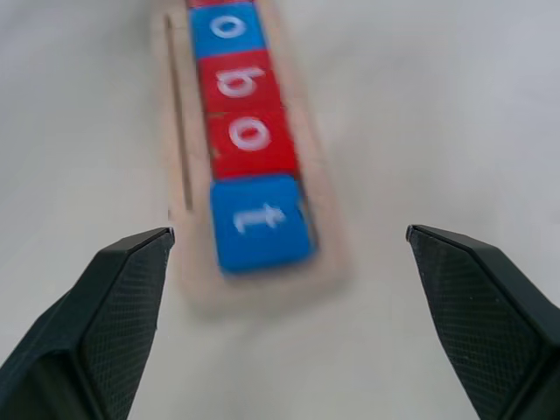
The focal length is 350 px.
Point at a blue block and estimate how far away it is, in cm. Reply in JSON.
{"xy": [261, 229], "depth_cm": 11.5}
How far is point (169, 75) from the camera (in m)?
0.15
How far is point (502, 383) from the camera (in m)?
0.06
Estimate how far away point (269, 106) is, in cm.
14.0
